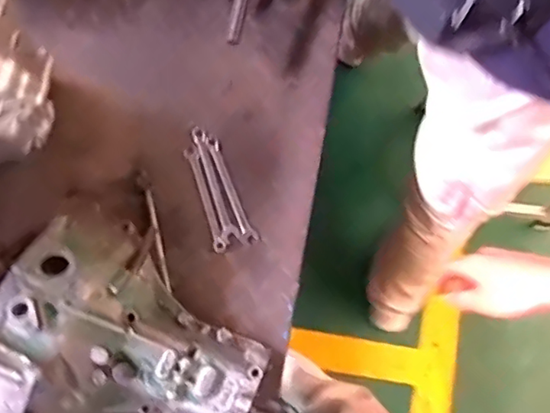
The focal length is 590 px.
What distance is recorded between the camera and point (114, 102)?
33.20 inches

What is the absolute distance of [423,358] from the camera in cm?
140.2

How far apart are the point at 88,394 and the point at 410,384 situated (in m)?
0.908

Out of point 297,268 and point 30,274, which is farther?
point 297,268

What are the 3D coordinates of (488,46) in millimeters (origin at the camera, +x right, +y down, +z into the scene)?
(246, -185, 675)

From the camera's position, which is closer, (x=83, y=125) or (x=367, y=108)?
(x=83, y=125)

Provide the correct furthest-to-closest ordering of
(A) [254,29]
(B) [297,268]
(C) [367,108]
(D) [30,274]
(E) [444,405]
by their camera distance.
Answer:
(C) [367,108] → (E) [444,405] → (A) [254,29] → (B) [297,268] → (D) [30,274]

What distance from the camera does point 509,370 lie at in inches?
54.38

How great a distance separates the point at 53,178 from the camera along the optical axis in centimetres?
80.0

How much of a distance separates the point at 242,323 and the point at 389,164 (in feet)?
3.046

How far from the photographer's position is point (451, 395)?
4.531 ft

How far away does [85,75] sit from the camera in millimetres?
840

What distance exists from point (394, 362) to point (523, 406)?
311 millimetres

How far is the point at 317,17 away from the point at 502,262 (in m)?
0.490

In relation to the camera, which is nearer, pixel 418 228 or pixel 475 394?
pixel 418 228

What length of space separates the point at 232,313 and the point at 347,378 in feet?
2.241

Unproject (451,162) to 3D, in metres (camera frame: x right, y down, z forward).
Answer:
(0.281, -0.070, 0.934)

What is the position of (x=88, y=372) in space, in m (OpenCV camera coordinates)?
(-0.207, 0.185, 0.651)

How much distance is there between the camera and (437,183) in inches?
38.48

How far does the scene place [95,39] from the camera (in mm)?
852

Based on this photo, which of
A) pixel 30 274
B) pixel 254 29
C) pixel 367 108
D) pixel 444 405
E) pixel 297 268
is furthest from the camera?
pixel 367 108

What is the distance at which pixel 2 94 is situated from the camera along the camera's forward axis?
1.863 ft

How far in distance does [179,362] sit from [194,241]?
0.186 m
